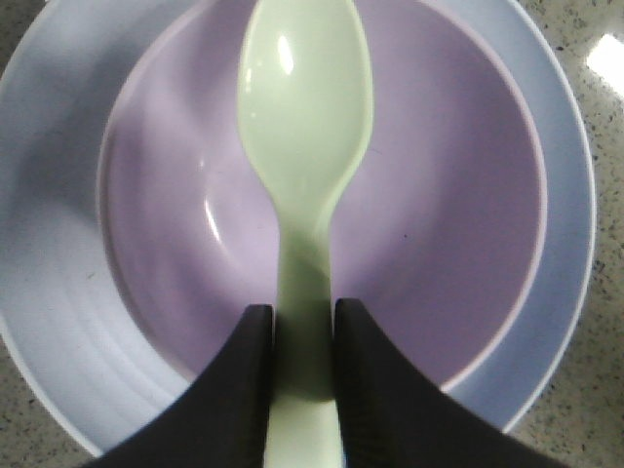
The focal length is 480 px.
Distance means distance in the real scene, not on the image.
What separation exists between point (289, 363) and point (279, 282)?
0.74 inches

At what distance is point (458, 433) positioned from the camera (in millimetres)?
65

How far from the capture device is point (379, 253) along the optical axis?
7.46 inches

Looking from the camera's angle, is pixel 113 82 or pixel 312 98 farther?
pixel 113 82

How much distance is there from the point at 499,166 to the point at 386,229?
0.160 feet

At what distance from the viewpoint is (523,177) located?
6.22 inches

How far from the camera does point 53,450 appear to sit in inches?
7.14

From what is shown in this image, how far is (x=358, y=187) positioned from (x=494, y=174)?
51 mm

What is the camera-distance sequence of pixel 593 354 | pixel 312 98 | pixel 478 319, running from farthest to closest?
pixel 593 354, pixel 478 319, pixel 312 98

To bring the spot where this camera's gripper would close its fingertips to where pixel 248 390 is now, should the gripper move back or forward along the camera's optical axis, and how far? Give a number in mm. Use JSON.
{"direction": "back", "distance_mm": 43}

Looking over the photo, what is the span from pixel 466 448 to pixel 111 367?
0.142 meters

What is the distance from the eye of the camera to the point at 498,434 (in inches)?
2.57

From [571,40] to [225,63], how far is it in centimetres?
16.0

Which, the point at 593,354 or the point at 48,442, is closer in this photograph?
the point at 48,442

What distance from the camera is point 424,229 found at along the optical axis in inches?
7.36

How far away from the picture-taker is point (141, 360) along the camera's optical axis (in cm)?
17.4

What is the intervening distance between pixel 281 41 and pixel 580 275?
0.143 meters

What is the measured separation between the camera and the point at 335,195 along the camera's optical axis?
0.118 metres

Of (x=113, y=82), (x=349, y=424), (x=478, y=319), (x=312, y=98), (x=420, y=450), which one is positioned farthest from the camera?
(x=113, y=82)

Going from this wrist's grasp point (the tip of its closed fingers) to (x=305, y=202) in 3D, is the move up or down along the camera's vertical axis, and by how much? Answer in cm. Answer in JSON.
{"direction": "up", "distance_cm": 3.3}

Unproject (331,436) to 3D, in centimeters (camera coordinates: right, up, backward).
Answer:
(0.6, -4.7, -10.2)

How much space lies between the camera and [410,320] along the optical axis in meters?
0.169

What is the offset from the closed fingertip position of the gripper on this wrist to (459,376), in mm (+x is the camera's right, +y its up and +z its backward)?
(47, -19, -25)

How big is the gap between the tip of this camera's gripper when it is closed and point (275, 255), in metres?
0.066

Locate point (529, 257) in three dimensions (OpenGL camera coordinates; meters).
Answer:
(0.072, -0.014, -0.153)

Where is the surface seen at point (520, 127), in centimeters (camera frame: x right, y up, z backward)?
(7.1, 2.8, -15.7)
